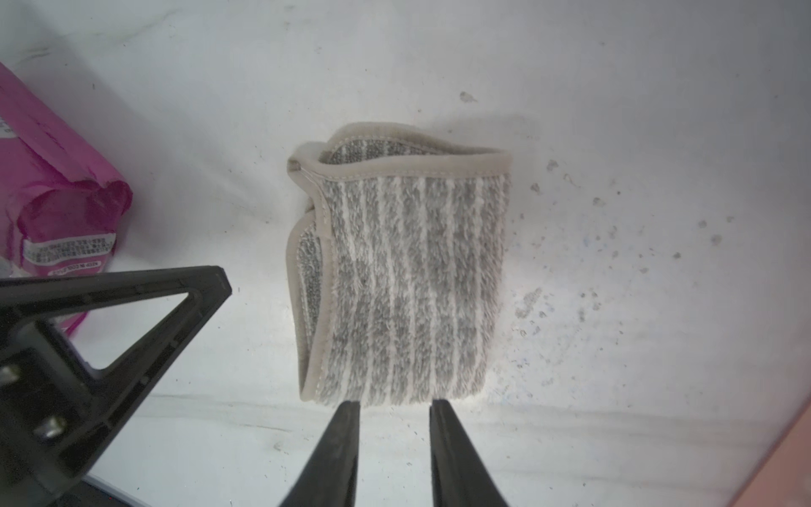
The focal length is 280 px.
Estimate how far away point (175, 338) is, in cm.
11.7
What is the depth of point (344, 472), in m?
0.067
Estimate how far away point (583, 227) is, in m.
0.156
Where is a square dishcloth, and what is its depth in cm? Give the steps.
Location: (407, 281)
Edge pixels: (395, 405), (399, 124)
Apparent span = sqrt((399 - 395)**2 + (405 - 124)**2) = 281 px
Physical span ~ 15.5 cm
Depth = focal length * physical span / apparent span = 280 * 15.5 / 281 = 15.4 cm
